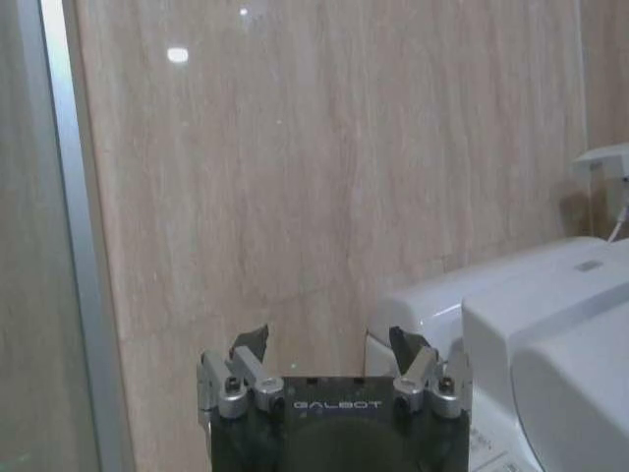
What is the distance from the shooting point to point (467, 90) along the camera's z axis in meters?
0.650

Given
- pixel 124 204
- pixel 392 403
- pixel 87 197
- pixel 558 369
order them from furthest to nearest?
pixel 124 204, pixel 87 197, pixel 558 369, pixel 392 403

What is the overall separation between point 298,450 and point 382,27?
59.2 cm

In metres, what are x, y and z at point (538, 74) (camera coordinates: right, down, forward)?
(0.502, -0.289, 0.728)

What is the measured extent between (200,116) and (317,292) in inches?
10.77

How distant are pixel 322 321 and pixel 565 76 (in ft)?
2.452

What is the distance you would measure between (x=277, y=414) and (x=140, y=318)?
15.45 inches

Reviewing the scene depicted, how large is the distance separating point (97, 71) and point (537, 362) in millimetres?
571

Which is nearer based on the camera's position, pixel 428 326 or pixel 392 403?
pixel 392 403

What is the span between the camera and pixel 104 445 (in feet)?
1.303

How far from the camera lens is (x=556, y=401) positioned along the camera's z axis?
27.2 centimetres

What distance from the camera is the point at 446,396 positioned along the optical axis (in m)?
0.126

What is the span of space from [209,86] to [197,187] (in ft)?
0.377

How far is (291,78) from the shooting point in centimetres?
51.8

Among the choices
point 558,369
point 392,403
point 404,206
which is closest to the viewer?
point 392,403

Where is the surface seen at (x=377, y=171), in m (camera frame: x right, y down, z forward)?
(0.106, -0.095, 0.577)

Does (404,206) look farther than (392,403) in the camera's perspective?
Yes

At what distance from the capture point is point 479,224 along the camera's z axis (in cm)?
66.5

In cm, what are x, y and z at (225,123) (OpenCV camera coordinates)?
(-14.2, -13.4, 48.2)

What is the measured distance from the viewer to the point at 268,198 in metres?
0.507

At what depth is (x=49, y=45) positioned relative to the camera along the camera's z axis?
37.8 cm

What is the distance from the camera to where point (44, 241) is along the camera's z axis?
1.240 feet
